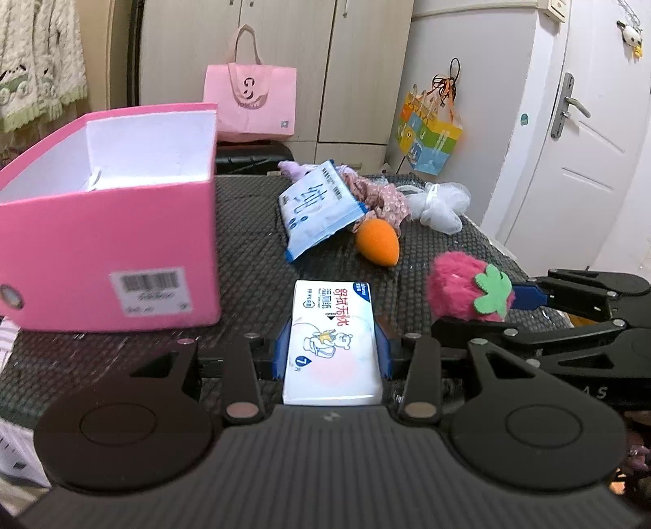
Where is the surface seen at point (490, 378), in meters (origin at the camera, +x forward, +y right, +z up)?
(0.067, 0.042, -0.033)

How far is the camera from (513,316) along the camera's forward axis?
9.94 inches

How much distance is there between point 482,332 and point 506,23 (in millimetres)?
959

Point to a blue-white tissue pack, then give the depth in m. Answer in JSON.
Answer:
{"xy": [317, 207], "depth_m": 0.294}

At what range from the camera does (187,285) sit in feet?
0.57

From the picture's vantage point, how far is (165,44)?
748 mm

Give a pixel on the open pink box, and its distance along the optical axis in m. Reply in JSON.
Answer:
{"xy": [110, 244], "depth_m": 0.139}

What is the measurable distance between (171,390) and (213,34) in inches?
44.50

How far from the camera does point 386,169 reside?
4.255 feet

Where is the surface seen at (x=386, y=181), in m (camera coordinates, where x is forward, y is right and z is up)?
(0.464, 0.090, 0.110)

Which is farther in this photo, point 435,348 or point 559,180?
point 559,180

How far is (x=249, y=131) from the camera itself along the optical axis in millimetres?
916

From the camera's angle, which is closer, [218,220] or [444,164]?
[218,220]

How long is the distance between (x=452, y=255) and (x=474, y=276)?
0.078 feet

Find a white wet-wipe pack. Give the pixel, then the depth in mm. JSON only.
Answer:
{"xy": [333, 337], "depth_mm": 133}

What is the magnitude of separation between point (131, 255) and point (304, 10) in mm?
1125

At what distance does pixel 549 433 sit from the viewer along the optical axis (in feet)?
0.14

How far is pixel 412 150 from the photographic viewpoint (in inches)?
38.35

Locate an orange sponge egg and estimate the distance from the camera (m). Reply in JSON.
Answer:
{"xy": [376, 244], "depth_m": 0.283}

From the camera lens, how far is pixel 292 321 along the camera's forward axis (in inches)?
5.57

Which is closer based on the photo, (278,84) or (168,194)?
(168,194)
